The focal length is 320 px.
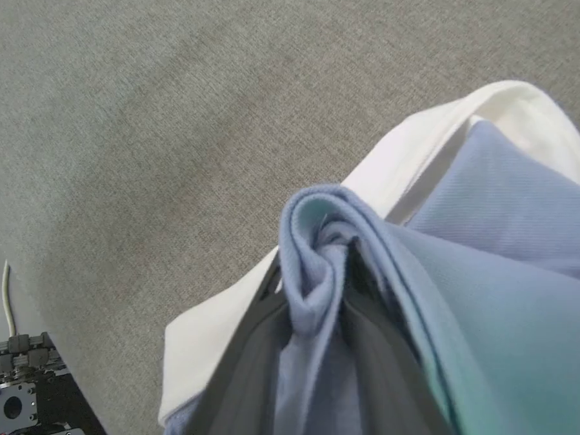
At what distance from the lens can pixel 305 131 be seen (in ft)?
0.537

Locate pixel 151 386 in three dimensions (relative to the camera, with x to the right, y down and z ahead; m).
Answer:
(-0.070, 0.086, 0.167)

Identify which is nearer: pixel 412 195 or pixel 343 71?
pixel 412 195

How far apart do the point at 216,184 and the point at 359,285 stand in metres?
0.110

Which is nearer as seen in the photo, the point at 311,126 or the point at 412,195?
the point at 412,195

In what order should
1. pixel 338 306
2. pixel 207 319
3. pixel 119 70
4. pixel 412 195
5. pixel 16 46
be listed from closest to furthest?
pixel 338 306 < pixel 412 195 < pixel 207 319 < pixel 119 70 < pixel 16 46

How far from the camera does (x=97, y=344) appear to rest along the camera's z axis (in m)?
0.180

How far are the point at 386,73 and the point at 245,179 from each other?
9.4 centimetres

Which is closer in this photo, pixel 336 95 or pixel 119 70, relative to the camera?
pixel 336 95

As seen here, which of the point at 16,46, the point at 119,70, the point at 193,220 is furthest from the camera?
the point at 16,46

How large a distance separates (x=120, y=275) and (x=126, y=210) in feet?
0.116

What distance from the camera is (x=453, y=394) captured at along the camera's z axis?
0.060 metres

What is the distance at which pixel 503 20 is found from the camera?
16.4 centimetres

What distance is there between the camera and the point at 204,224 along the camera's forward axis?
0.169 meters

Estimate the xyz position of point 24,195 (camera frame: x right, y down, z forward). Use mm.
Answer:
(-169, -14, 212)

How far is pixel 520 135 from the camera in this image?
0.121m

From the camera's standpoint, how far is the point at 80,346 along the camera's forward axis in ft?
0.600

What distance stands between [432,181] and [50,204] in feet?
0.719

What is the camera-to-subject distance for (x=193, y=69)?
0.189 meters

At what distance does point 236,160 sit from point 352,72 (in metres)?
0.078

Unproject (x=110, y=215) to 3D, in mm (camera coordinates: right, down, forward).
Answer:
(-101, -1, 188)

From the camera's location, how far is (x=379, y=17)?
17.7 centimetres
